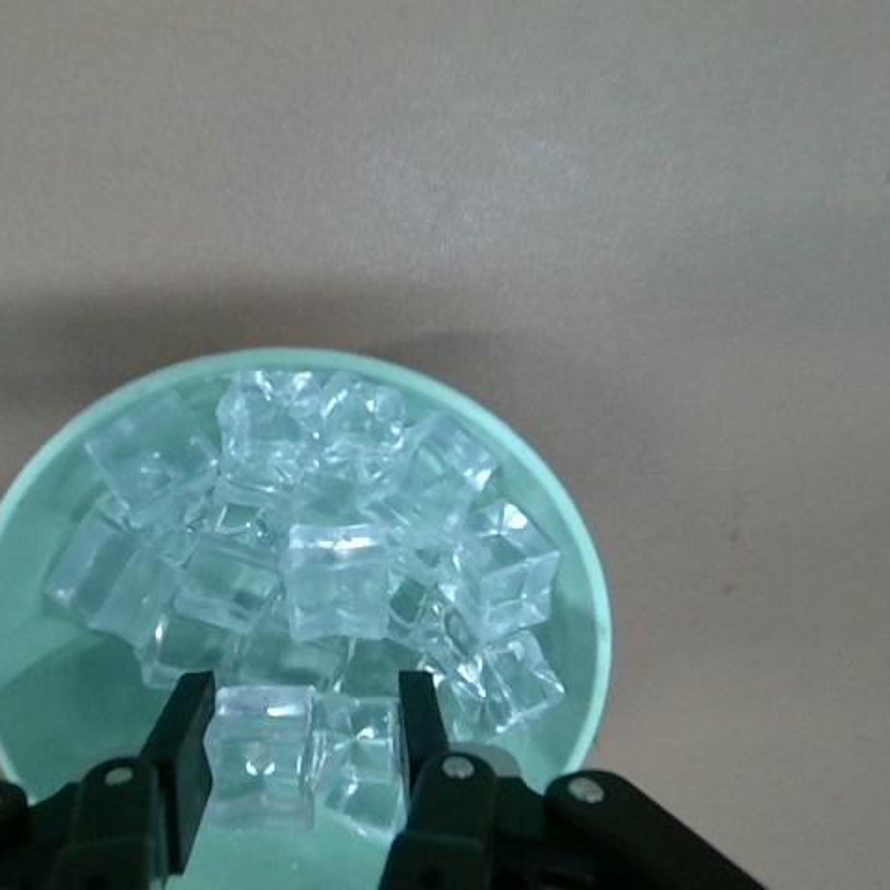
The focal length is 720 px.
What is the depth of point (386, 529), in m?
0.161
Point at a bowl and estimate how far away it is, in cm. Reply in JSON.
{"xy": [6, 557], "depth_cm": 14.9}
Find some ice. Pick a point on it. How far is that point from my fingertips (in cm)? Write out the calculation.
Where the fingertips would meet: at (305, 709), depth ~ 16.4 cm
Ice: at (336, 575), depth ~ 16.3 cm
Ahead = object depth - fingertip depth = 16.3 - 16.4 = -0.1 cm
Right of the fingertips ~ 0.7 cm
Down from the fingertips ~ -3.1 cm
Distance = sqrt(ahead**2 + right**2 + down**2) = sqrt((-0.1)**2 + 0.7**2 + (-3.1)**2) = 3.2 cm
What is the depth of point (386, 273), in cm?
17.9
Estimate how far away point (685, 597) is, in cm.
20.0
